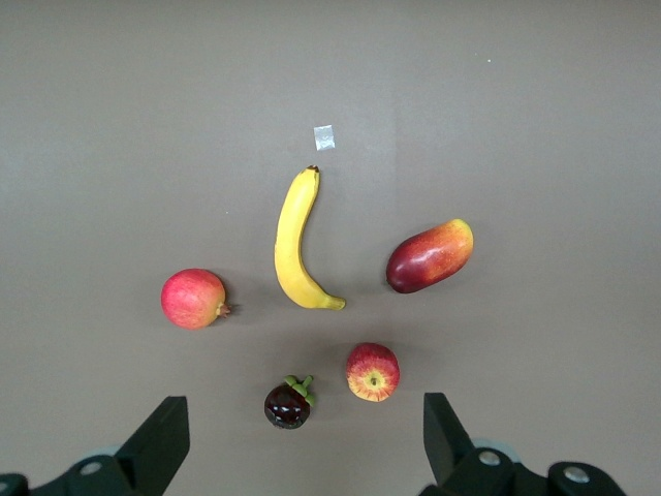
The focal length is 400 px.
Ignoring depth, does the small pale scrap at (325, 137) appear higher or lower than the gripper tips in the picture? higher
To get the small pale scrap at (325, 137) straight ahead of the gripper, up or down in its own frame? up
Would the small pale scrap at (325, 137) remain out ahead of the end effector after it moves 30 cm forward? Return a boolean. true
